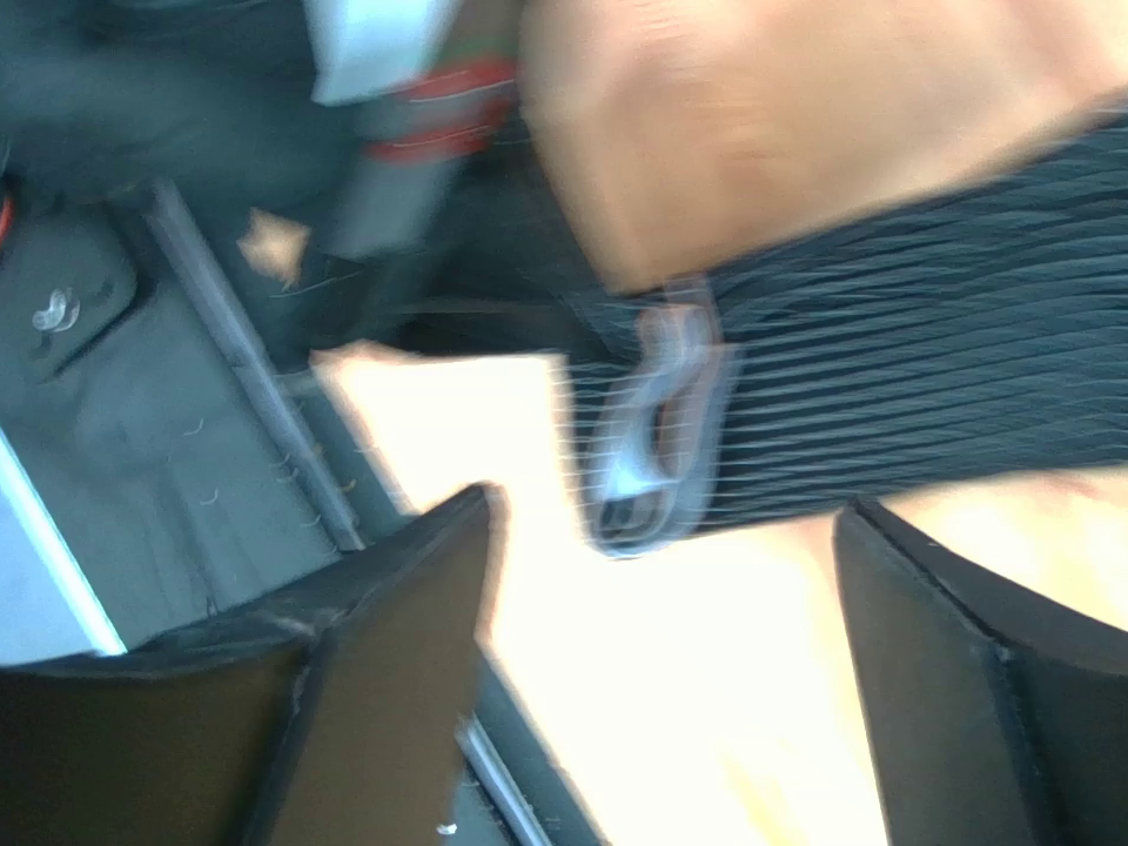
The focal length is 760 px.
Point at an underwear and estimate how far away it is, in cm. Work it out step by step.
Location: (1020, 351)
Endpoints: (971, 187), (1030, 471)
Span in the image = sqrt((1030 - 971)^2 + (471 - 187)^2) = 290 px
Actual span: about 8.9 cm
Distance = focal length * actual span / span in the image = 760 * 8.9 / 290 = 23.3 cm
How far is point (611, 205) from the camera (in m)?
0.257
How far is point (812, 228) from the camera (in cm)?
24.2
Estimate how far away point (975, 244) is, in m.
0.229
